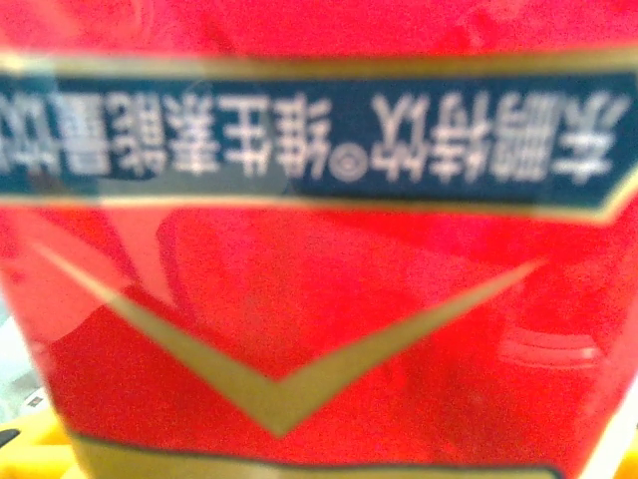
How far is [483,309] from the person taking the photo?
0.178 feet
